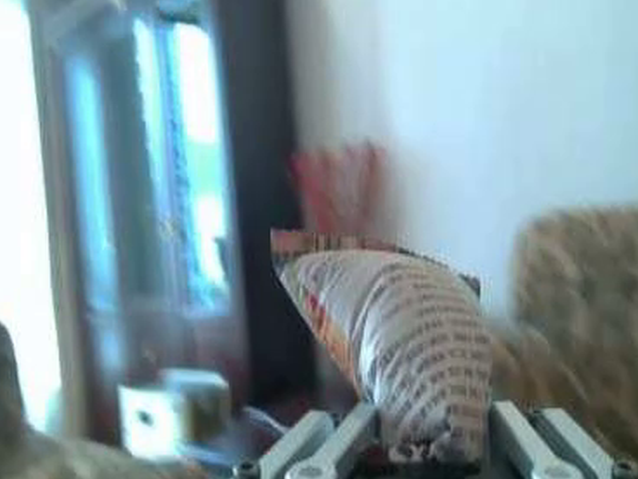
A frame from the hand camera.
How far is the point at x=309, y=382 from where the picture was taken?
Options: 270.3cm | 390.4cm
270.3cm
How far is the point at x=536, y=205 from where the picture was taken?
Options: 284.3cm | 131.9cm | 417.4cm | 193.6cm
193.6cm
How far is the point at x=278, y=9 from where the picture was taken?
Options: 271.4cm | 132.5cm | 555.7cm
271.4cm
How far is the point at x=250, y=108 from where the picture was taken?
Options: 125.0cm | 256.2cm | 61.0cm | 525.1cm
256.2cm
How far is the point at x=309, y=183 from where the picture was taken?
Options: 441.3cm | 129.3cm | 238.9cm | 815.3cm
238.9cm
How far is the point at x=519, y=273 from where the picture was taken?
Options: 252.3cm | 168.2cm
168.2cm
